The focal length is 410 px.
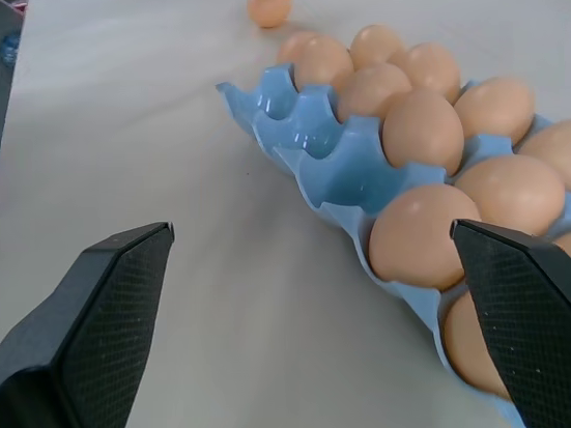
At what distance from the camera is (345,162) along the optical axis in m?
0.215

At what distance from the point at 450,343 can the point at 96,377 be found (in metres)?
0.117

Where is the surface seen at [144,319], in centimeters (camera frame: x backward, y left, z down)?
(-8.4, 2.9, 2.1)

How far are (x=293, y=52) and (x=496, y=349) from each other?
0.844 feet

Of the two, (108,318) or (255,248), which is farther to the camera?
(255,248)

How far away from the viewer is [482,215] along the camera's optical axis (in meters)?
0.173

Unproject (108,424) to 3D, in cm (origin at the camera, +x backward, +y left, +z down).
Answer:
(-6.8, 2.9, 3.4)

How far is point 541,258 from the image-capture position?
7.1cm

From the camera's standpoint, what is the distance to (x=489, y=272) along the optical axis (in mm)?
85

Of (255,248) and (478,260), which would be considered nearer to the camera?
(478,260)

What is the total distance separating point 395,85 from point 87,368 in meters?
0.207

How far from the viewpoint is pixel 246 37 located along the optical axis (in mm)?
383

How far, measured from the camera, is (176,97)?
0.308 metres

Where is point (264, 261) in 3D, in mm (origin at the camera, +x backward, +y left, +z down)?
(-199, 10, 23)

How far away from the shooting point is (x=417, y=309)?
14.5 centimetres

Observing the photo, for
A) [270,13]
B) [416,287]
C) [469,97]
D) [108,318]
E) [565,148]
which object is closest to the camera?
[108,318]

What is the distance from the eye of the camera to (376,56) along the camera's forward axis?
0.275m

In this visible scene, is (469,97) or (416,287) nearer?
(416,287)

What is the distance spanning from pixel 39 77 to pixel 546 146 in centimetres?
37.1

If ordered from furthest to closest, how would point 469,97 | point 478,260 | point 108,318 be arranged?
point 469,97
point 478,260
point 108,318

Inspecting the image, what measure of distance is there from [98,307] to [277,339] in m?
0.115

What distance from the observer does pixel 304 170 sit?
0.652 ft

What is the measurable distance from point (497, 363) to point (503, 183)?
0.363 ft
